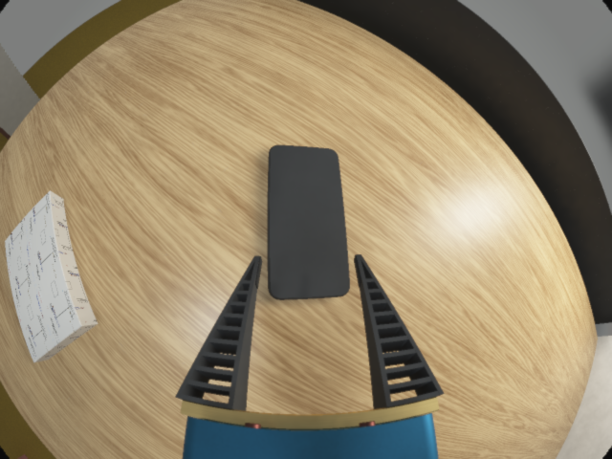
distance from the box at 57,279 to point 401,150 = 40.8 cm
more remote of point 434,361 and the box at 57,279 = point 434,361
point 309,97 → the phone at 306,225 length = 17.1 cm
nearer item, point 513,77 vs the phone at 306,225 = the phone at 306,225
